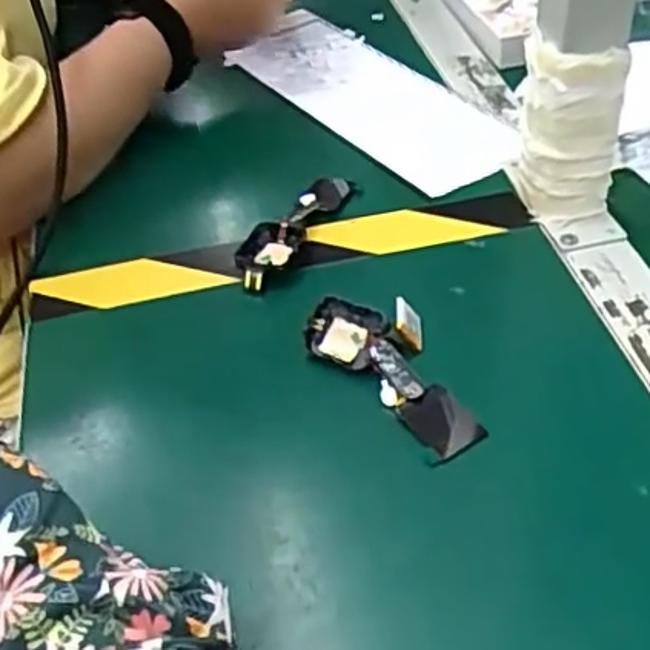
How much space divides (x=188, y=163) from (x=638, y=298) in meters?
0.345

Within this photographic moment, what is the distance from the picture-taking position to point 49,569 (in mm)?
293

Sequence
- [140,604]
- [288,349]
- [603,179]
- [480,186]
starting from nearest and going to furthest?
[140,604], [288,349], [603,179], [480,186]

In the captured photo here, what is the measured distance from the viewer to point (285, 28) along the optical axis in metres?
0.771

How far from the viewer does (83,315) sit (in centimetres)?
50.5

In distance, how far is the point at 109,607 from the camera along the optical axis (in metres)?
0.281

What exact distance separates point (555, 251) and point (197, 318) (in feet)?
0.676

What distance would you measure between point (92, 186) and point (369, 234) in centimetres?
25.2

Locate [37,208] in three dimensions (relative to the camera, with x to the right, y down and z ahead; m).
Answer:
(-0.175, -0.071, 0.551)

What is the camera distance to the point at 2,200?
0.536 m

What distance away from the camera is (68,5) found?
0.805 m

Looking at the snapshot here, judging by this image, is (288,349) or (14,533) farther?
(288,349)

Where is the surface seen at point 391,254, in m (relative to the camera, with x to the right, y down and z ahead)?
(0.039, -0.041, 0.522)

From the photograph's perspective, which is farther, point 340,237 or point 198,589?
point 340,237

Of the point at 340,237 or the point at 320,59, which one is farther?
the point at 320,59

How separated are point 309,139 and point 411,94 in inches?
3.40

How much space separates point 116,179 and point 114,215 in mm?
30

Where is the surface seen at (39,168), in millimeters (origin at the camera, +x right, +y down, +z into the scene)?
(-168, -92, 530)

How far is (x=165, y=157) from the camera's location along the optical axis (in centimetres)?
66.5

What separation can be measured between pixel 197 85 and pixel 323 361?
1.048 feet

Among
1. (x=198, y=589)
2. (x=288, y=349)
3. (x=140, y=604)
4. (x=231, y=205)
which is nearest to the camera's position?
(x=140, y=604)

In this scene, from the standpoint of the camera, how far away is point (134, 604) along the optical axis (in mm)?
286

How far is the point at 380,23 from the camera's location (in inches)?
30.53
